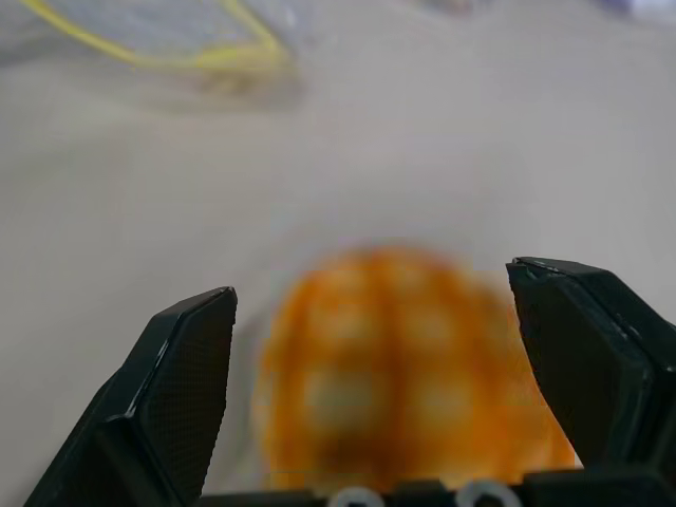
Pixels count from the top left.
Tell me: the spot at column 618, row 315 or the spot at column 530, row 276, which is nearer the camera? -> spot at column 618, row 315
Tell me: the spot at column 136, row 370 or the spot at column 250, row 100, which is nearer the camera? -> spot at column 136, row 370
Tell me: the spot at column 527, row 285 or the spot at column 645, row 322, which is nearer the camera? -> spot at column 645, row 322
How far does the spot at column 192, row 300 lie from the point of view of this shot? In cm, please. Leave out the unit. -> 8.9
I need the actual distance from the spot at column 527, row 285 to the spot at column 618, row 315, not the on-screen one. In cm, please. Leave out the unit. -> 2.5
